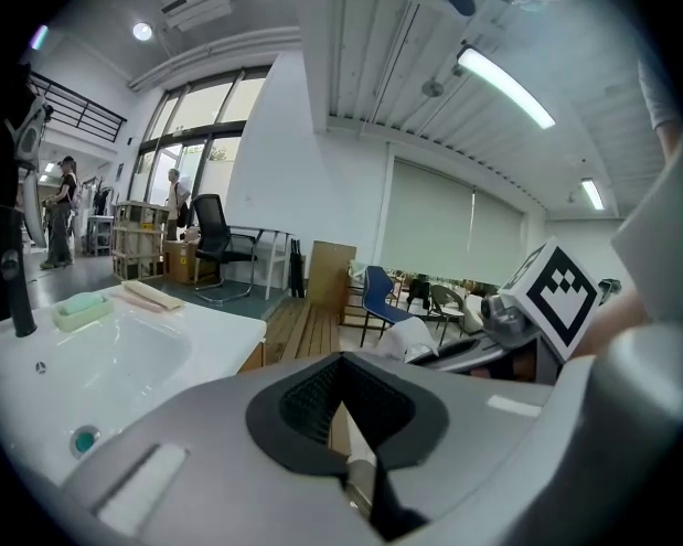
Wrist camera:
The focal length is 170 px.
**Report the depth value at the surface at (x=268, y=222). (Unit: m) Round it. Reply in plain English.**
The surface at (x=268, y=222) has a depth from the camera of 2.2 meters.

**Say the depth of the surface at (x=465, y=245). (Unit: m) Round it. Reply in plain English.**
Measured from the camera, the surface at (x=465, y=245) is 2.6 meters away.

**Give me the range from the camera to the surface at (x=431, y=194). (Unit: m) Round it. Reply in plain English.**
The camera sees the surface at (x=431, y=194) at a depth of 2.4 meters.

